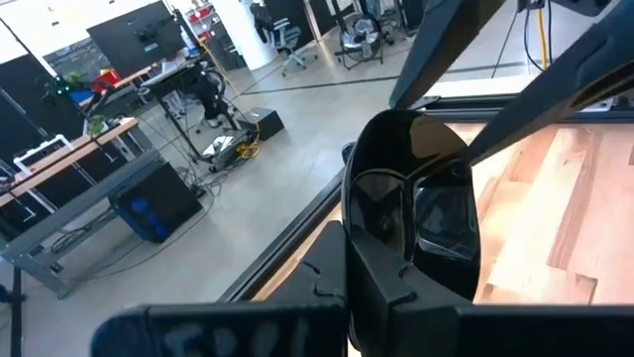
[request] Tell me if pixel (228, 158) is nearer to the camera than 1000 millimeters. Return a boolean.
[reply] false
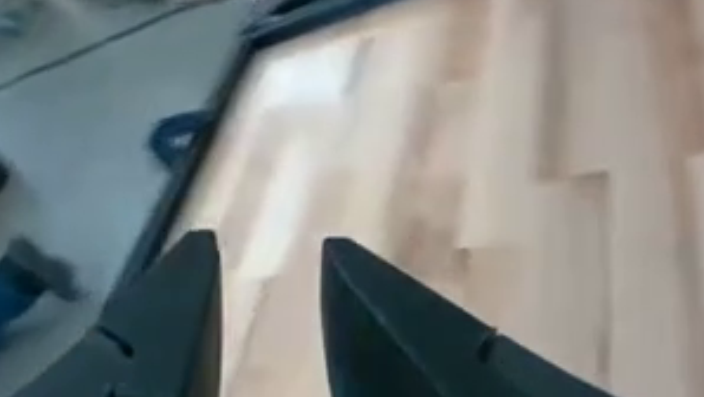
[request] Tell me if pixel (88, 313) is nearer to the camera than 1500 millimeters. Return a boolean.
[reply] false
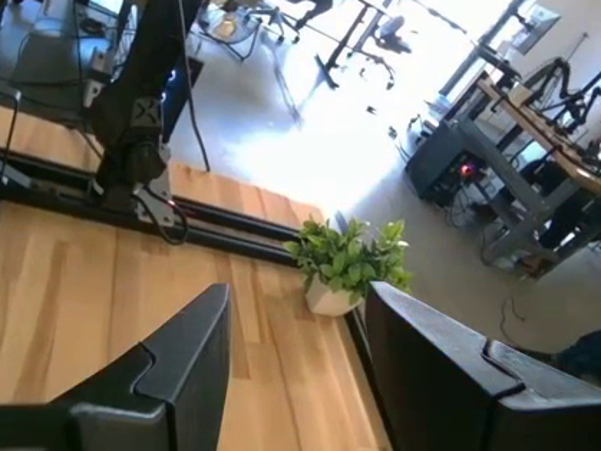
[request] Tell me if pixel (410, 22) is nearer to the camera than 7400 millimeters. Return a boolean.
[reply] true
